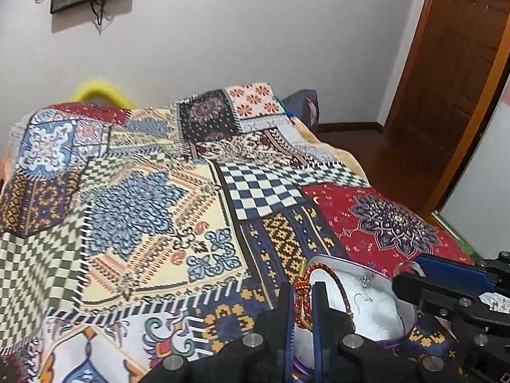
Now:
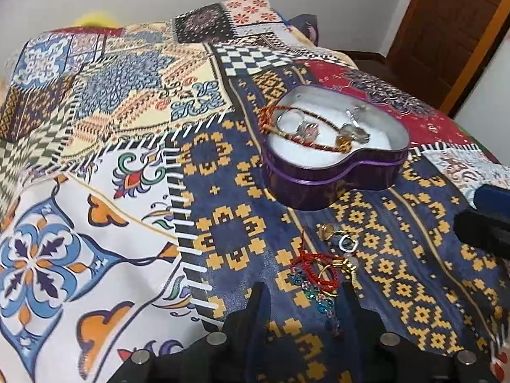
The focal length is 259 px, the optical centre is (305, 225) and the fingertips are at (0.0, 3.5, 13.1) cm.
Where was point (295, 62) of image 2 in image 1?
[304, 196]
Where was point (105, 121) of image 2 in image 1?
[122, 269]
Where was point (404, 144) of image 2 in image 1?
[412, 322]
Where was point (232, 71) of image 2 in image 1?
[243, 213]
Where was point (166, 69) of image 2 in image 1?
[175, 207]
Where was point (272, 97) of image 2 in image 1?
[285, 255]
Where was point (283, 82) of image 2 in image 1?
[294, 232]
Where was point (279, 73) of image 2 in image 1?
[289, 217]
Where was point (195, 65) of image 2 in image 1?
[205, 204]
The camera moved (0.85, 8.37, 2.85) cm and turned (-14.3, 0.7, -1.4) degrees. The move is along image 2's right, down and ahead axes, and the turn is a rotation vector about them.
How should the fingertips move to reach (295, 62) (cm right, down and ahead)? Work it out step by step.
In image 1: (304, 196)
Lens distortion: too large to triangulate
Depth ≈ 25.8 cm
Right of the camera ≈ -1.1 cm
Down from the camera ≈ -18.9 cm
From the fingertips = (right, down, depth) − fingertips = (-1.1, -18.9, 25.8) − (0.0, 3.5, 13.1) = (-1.1, -22.4, 12.7) cm
Between the fingers? no
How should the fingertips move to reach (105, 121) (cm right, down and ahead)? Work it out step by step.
In image 1: (122, 269)
Lens distortion: too large to triangulate
Depth ≈ 17.2 cm
Right of the camera ≈ -18.5 cm
Down from the camera ≈ -9.6 cm
From the fingertips = (right, down, depth) − fingertips = (-18.5, -9.6, 17.2) − (0.0, 3.5, 13.1) = (-18.5, -13.1, 4.1) cm
Between the fingers? no
